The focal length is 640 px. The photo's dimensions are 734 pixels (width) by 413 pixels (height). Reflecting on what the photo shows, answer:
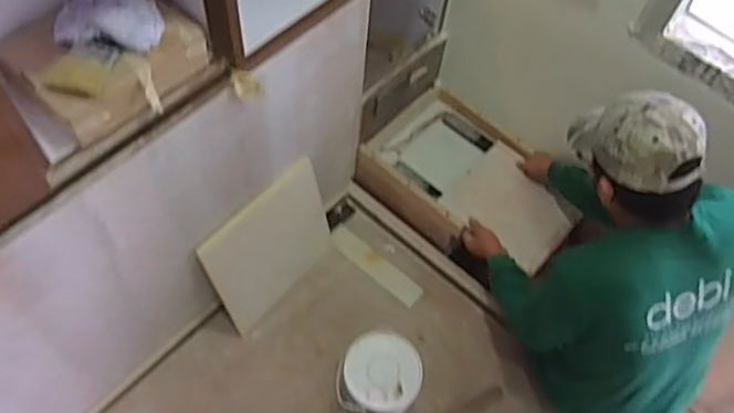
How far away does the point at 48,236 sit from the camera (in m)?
1.00

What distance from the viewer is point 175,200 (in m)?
1.22

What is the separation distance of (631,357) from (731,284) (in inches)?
8.70

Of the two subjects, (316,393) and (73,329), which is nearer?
(73,329)

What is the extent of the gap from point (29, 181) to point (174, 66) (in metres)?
0.29

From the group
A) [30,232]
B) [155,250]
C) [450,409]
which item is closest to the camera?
[30,232]

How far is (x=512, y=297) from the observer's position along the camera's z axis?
1.42m

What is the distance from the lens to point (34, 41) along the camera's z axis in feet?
3.26

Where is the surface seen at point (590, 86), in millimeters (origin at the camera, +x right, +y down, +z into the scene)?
(523, -280, 1500)

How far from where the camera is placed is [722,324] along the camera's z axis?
1.20m

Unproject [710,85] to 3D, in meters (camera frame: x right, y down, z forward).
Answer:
(0.686, -0.242, 1.283)

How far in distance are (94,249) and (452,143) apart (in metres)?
1.01

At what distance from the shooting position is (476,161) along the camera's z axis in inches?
69.61

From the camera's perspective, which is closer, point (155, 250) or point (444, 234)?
point (155, 250)

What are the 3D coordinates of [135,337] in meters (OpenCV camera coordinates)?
(-0.510, 0.288, 1.412)

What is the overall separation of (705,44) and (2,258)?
131.8 cm

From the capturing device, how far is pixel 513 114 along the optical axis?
5.726ft

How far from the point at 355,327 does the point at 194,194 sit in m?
0.61

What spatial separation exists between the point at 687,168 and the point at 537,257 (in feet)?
2.20

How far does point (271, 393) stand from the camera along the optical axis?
1.57 meters

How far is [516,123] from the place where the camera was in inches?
68.90

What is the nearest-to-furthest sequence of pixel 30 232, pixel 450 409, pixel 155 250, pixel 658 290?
pixel 30 232
pixel 658 290
pixel 155 250
pixel 450 409

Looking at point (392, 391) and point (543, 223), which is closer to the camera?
point (392, 391)
